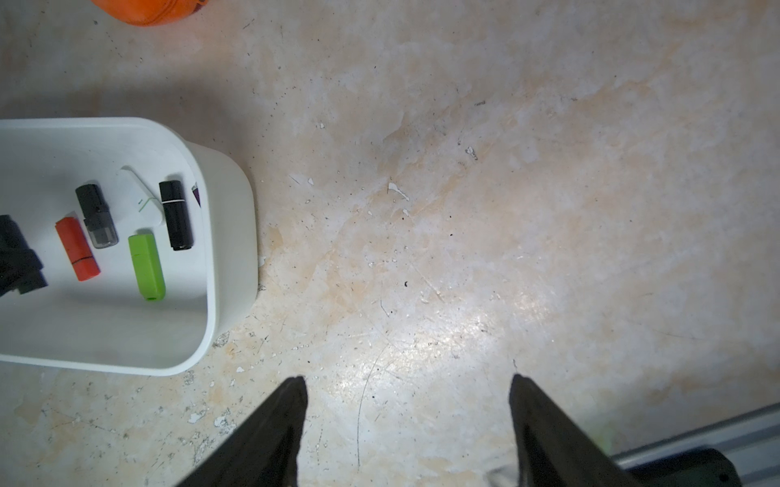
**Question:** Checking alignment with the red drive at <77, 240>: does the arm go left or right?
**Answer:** Pretty sure it's left.

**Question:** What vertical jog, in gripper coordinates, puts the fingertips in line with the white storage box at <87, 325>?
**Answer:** Move 7.9 cm down.

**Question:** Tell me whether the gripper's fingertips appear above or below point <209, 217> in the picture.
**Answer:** The gripper's fingertips appear below point <209, 217> in the picture.

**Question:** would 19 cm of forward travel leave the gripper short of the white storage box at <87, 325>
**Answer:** no

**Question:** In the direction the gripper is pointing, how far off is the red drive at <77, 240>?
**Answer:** 16.4 cm along the approach axis.

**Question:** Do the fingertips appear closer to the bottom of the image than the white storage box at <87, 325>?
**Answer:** Yes.

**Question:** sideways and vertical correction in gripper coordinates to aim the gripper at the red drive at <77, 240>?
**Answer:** Go 30.1 cm left and 2.8 cm down.

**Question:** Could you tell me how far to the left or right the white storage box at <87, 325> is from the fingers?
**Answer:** It's 26.7 cm left.

